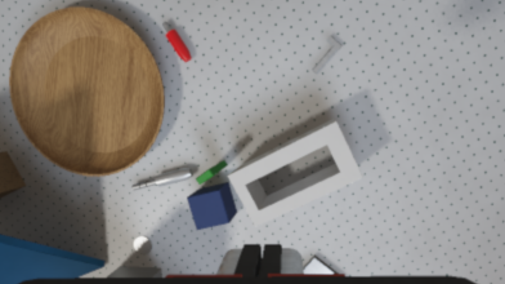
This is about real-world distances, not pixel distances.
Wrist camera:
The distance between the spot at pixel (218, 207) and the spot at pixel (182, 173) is 55 millimeters.
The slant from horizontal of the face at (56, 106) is 0 deg.
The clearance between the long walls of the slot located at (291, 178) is 26 millimeters.
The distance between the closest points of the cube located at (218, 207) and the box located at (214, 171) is 11 millimeters.
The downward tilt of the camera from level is 77 deg.
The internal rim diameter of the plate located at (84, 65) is 153 millimeters.
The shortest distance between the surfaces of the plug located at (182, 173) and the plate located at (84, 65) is 20 millimeters.
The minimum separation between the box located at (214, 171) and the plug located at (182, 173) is 20 millimeters.
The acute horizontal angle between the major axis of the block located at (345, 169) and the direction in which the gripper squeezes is 26 deg.
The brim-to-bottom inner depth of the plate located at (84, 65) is 17 millimeters.
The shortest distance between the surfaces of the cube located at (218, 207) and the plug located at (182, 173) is 14 millimeters.
